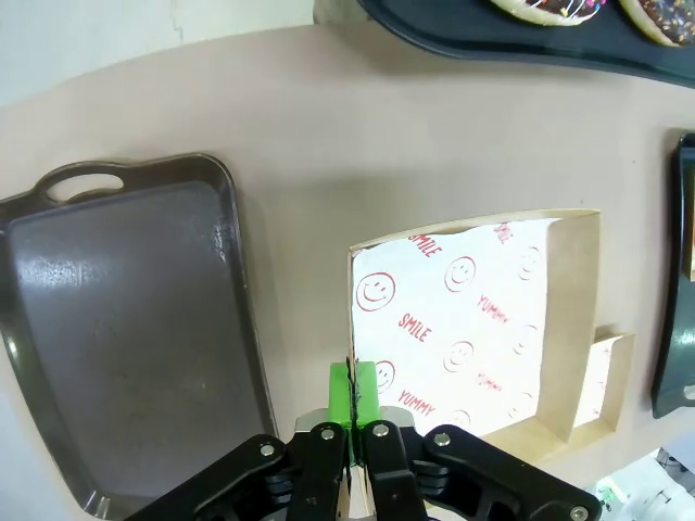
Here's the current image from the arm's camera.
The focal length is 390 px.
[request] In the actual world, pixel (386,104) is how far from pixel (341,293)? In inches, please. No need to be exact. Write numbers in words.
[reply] seven inches
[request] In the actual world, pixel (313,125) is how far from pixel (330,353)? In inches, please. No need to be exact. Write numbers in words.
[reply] eight inches
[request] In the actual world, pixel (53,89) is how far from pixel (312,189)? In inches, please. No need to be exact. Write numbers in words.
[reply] eleven inches
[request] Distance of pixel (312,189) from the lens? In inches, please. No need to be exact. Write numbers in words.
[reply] thirteen inches
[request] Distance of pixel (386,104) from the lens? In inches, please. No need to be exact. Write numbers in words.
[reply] twelve inches
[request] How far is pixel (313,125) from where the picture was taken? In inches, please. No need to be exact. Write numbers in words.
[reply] twelve inches
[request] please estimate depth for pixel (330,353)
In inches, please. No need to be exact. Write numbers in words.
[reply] fourteen inches
